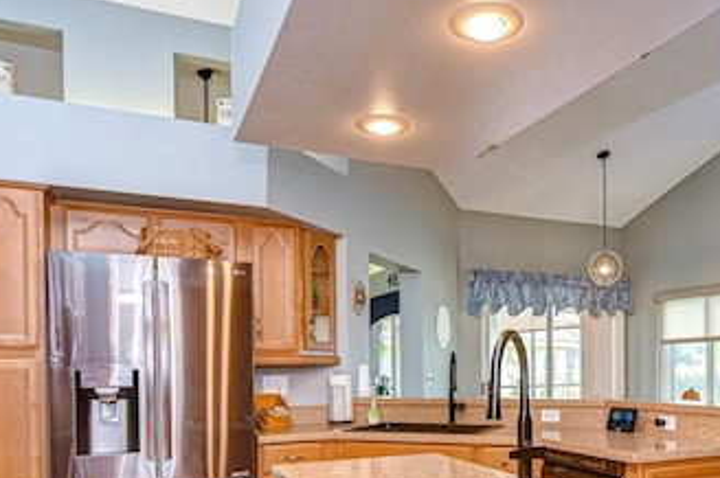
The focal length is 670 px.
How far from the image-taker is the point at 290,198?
13.4 ft

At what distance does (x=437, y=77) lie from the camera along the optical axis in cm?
255

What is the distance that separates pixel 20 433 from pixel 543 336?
5.72 m

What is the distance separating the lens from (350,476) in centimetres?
220

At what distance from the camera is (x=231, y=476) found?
3.34 meters

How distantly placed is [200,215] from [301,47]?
5.82 feet

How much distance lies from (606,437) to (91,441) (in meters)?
2.41

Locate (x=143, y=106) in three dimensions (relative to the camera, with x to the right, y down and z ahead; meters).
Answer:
(-1.24, -0.75, 4.33)

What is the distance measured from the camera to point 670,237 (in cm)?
725

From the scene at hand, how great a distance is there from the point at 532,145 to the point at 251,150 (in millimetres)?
3122

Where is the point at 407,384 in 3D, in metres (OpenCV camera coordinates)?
(0.43, 1.31, 5.90)

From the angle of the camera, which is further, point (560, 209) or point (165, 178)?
point (560, 209)

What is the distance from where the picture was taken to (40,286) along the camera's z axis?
3.40m

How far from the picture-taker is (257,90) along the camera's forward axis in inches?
108

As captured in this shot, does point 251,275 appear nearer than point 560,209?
Yes

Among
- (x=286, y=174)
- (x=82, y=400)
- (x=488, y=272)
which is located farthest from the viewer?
(x=488, y=272)

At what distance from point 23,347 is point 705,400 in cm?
628

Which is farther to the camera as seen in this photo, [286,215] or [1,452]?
[286,215]

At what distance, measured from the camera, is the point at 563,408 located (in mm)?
3576

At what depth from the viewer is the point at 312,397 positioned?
4.36m

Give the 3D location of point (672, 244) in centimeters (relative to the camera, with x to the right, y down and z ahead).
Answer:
(351, 5, 720)

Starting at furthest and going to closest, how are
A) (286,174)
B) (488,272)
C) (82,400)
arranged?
(488,272) > (286,174) > (82,400)

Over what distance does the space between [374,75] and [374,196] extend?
2.49 meters
